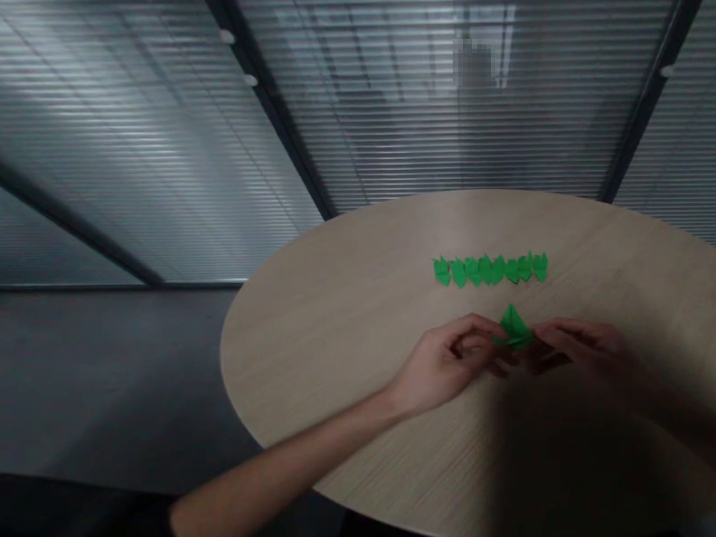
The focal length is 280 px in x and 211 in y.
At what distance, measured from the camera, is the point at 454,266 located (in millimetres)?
452

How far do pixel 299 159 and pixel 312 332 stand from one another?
94.5 centimetres

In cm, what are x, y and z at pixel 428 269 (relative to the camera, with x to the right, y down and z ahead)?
(11.7, 0.1, 48.8)

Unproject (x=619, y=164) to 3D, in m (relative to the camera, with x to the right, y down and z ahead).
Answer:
(0.856, -0.483, 0.726)

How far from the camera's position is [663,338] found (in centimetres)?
25.1

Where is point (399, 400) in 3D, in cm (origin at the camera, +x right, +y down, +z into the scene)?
(3.3, 14.6, 23.8)

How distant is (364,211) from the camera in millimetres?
789

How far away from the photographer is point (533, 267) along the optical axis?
1.324 ft

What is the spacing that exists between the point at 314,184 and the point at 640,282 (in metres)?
1.134

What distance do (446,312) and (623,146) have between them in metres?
0.993

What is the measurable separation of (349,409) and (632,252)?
0.547 metres

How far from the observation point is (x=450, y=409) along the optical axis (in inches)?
10.75

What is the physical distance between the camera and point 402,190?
1.180 meters

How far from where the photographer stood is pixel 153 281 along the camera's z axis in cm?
230.4

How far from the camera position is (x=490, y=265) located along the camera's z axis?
434mm

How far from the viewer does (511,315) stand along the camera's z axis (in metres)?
0.241

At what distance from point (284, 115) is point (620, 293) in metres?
1.155
